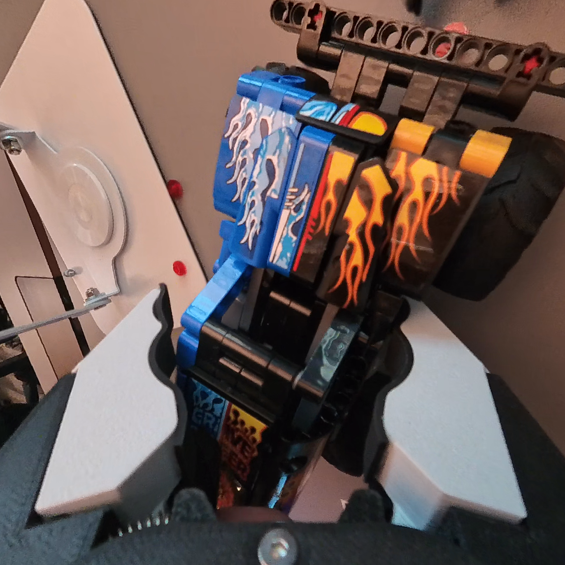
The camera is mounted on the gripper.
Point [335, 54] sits 11.7 cm from the camera.
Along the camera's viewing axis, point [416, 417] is 7.2 cm out.
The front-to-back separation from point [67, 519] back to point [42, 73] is 20.5 cm.
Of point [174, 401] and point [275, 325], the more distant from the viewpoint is point [275, 325].
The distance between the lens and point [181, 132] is 21.5 cm.
